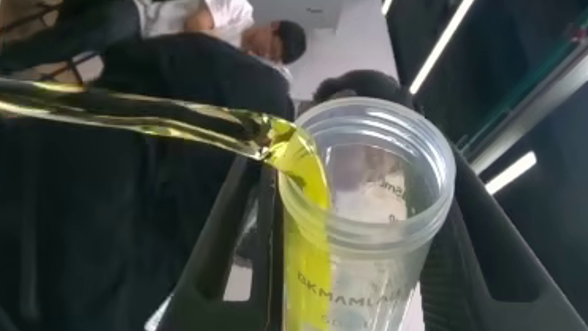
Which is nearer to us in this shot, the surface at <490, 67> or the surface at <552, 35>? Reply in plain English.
The surface at <552, 35>, by the look of it.
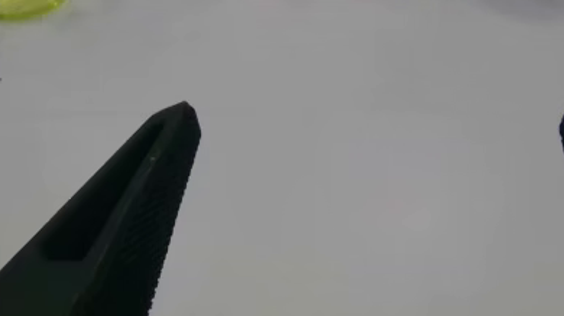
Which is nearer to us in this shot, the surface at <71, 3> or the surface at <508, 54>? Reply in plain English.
The surface at <508, 54>, by the look of it.
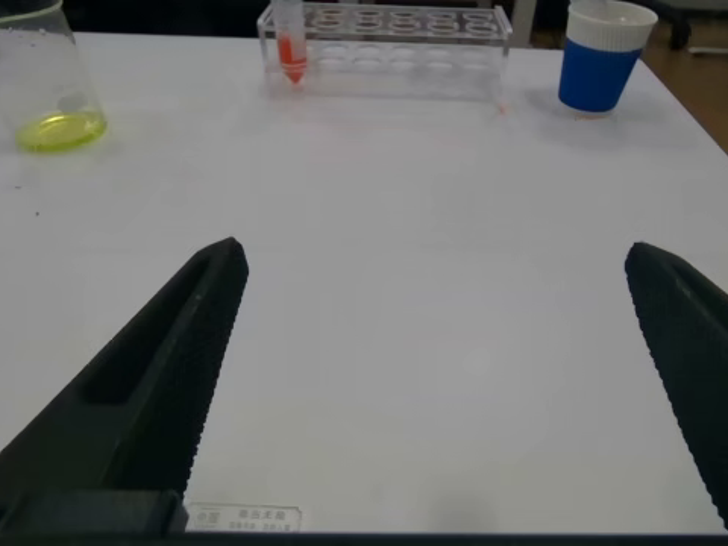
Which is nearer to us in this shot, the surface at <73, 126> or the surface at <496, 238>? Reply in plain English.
The surface at <496, 238>, by the look of it.
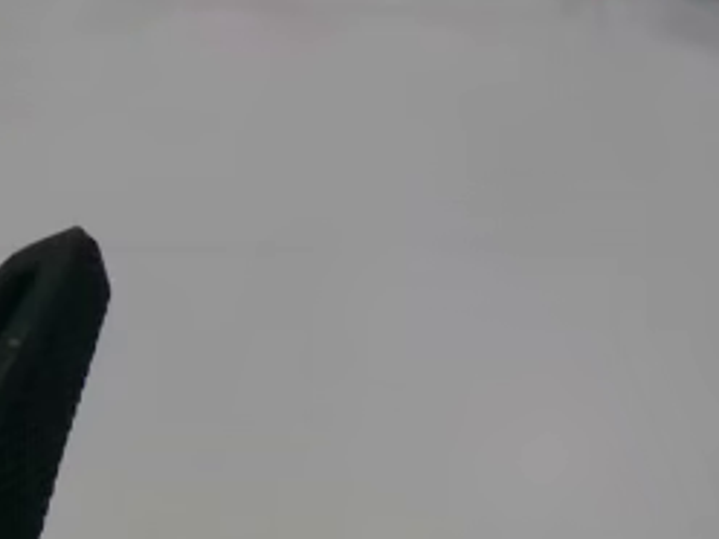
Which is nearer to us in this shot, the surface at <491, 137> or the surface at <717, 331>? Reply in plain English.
The surface at <717, 331>, by the look of it.
